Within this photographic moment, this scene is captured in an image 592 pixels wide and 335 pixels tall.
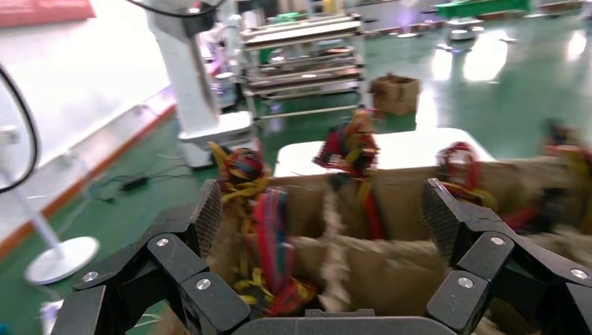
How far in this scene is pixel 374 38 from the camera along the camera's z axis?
21.950ft

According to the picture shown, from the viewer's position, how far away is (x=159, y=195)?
250.9 cm

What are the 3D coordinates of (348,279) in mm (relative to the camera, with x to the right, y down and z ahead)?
(47, 100, 276)

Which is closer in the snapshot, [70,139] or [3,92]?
[3,92]

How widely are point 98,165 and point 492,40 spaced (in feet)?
19.68

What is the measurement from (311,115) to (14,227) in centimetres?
271.7

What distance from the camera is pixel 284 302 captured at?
0.854ft

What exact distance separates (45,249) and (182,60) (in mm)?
1638

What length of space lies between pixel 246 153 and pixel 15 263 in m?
2.62

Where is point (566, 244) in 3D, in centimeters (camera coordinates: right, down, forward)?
(21.1, 6.0, 23.7)

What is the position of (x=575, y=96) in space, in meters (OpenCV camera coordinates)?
(2.686, -0.682, 2.932)

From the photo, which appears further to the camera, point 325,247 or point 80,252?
point 80,252

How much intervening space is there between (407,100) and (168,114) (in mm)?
3341

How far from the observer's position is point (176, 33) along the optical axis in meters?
2.20

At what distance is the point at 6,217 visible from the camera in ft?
7.31

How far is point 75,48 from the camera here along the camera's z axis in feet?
9.58

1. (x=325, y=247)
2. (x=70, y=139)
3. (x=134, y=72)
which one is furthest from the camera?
(x=134, y=72)

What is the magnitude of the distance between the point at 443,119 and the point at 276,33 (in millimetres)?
1797

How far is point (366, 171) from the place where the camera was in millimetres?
318

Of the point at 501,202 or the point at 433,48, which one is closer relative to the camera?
the point at 501,202

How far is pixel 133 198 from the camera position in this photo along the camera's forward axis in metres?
2.54

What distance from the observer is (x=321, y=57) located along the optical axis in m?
3.56

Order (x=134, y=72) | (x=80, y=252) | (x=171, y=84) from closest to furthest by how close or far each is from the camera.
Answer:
(x=80, y=252) < (x=171, y=84) < (x=134, y=72)
